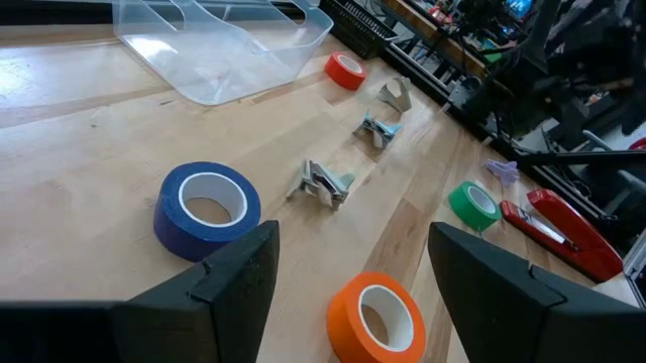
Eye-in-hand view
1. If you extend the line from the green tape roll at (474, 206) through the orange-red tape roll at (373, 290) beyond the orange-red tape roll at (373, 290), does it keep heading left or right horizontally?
Left
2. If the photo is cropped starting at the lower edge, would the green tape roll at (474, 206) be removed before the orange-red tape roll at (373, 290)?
No
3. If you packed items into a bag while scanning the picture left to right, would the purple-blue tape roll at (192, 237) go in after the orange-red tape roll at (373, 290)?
No
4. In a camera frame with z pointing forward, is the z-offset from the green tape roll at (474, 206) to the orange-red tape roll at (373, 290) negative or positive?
Negative
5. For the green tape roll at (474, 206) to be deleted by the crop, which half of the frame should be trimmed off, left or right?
Right
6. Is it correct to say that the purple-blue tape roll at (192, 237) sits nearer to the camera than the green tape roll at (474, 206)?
Yes
